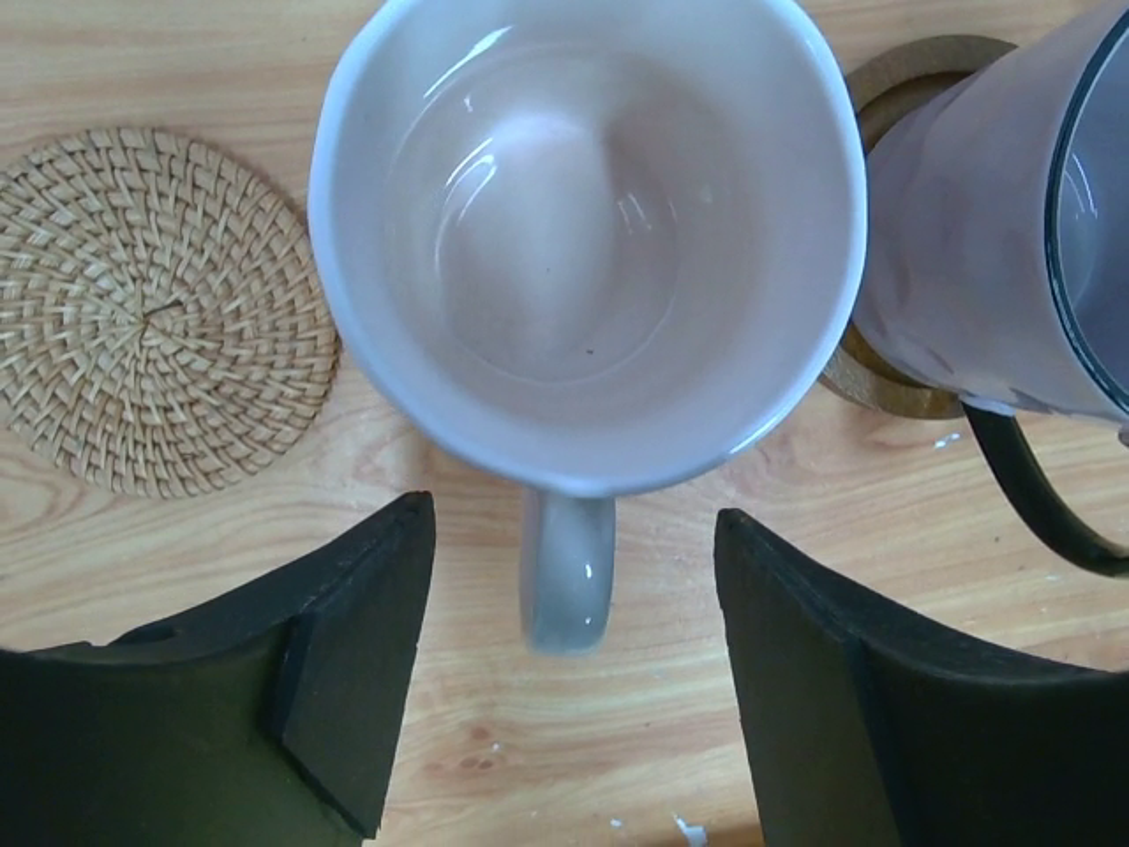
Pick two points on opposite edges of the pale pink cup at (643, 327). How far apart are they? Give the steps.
True size ≈ 8.0 cm
Opposite edges: (337, 327), (844, 327)
Size in the image = 844 − 337 = 507 px
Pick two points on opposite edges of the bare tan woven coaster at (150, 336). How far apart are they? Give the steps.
True size ≈ 9.9 cm
Opposite edges: (170, 134), (170, 498)
Size in the image = 498 − 134 = 364 px
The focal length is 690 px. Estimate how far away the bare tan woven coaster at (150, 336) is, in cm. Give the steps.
Depth = focal length × true size ÷ size in the image = 690 × 9.9 ÷ 364 = 18.8 cm
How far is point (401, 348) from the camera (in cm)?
11.3
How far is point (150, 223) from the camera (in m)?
0.182
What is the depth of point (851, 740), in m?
0.074
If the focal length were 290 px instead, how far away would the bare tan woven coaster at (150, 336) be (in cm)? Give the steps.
Depth = focal length × true size ÷ size in the image = 290 × 9.9 ÷ 364 = 7.9 cm
